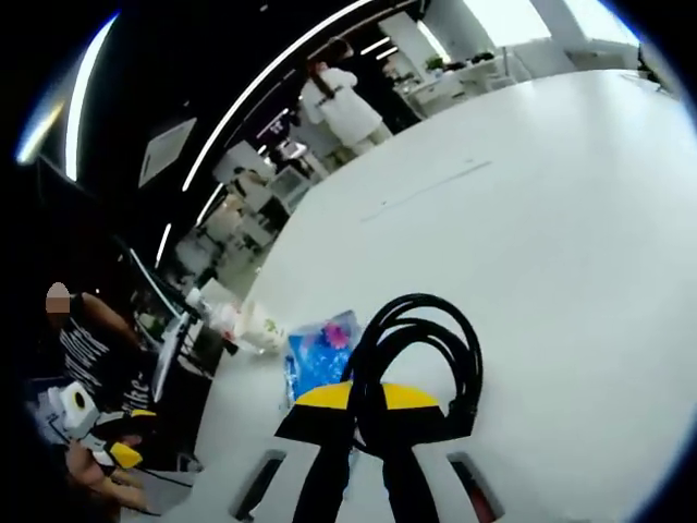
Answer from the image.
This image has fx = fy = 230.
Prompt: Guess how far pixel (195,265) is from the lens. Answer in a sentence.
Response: It's about 424.0 centimetres away.

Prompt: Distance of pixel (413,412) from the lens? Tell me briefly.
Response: Somewhere near 7.6 centimetres.

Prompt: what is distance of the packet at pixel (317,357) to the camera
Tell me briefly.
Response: Estimated at 26.6 centimetres.

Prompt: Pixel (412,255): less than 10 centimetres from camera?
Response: No

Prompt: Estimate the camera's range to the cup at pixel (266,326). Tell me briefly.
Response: Maybe 34.3 centimetres.

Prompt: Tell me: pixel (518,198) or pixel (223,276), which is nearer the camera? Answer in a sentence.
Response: Pixel (518,198) is nearer the lens.

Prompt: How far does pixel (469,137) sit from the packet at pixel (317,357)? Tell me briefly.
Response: Around 56.7 centimetres.

